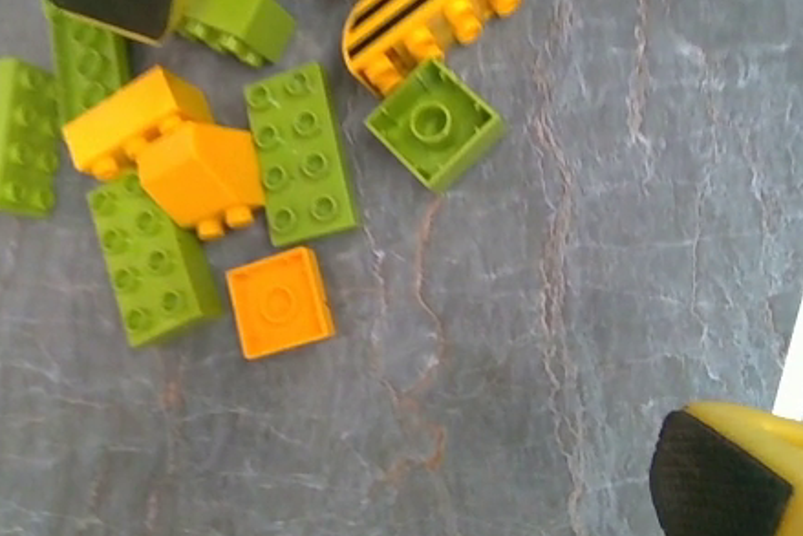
Query: If the image's left-right axis were reversed, which side of the orange square tile near (x=282, y=302) would the striped brick near (x=428, y=8) be on: right or left?
a: right
b: left
Result: b
Query: To push the orange square tile near (x=282, y=302) away from the striped brick near (x=428, y=8), should I put my hand on the right or left side of the orange square tile near (x=282, y=302), as seen from the camera?
a: right
b: left
Result: a
